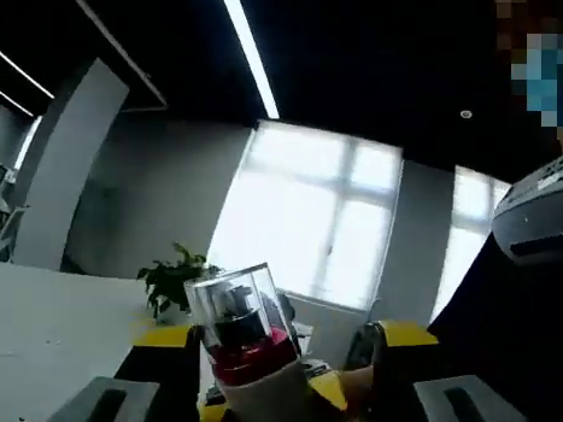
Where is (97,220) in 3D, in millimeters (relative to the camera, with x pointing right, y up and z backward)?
(-2598, -130, -2910)

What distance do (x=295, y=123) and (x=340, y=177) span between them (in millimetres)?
875

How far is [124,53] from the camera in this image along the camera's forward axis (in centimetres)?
205.2

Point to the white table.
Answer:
(5, 318)

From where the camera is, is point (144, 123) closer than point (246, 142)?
No

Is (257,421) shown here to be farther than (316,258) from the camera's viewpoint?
No

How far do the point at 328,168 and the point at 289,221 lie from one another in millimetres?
723

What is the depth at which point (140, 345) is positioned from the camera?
0.272ft

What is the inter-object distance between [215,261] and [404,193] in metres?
2.162

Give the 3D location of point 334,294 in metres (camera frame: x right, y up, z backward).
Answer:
(0.525, -0.834, -2.408)

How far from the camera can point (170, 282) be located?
0.979 metres

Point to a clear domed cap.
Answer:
(240, 304)

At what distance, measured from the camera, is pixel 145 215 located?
284.3 centimetres

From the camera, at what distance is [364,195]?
2611mm

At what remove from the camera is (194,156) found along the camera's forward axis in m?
2.997

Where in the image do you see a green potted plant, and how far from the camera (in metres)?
[171,280], 0.984 metres

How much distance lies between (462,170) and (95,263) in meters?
4.830

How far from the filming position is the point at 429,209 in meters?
2.419

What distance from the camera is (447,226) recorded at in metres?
2.339

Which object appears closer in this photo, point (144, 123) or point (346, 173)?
point (346, 173)
